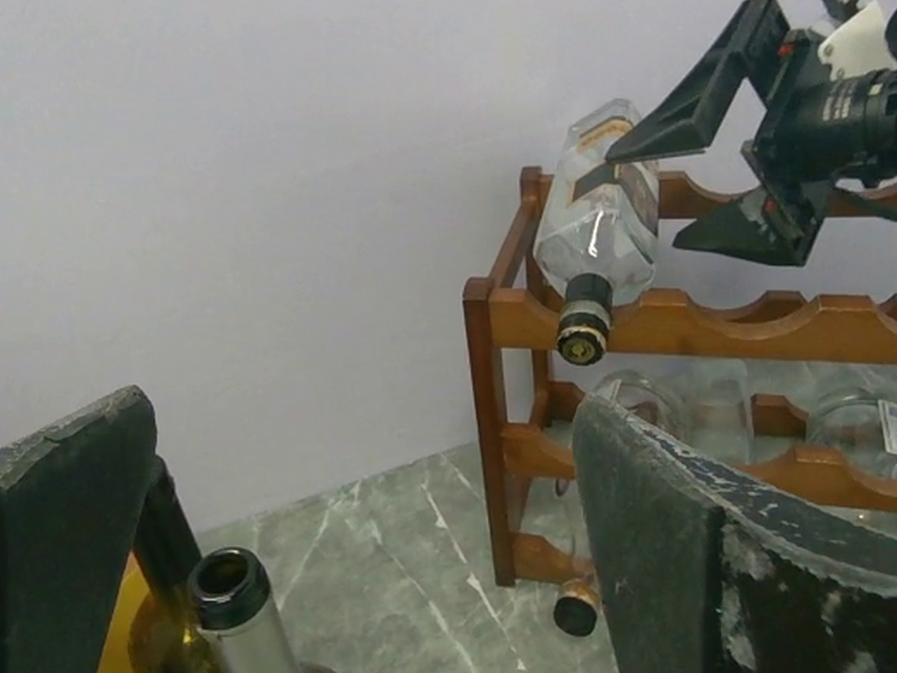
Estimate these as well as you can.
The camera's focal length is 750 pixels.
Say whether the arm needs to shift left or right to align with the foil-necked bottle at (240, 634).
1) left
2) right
1)
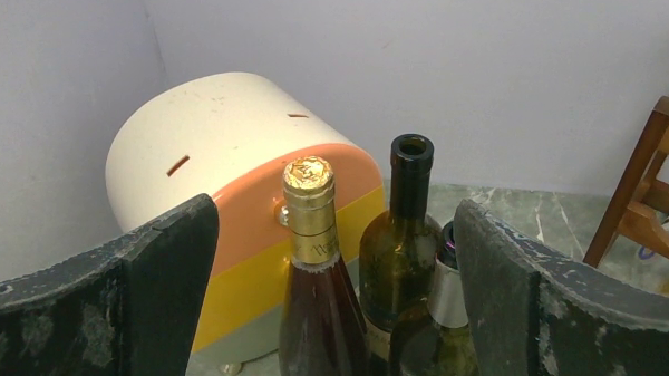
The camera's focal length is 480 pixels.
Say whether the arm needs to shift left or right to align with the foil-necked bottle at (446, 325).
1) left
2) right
2)
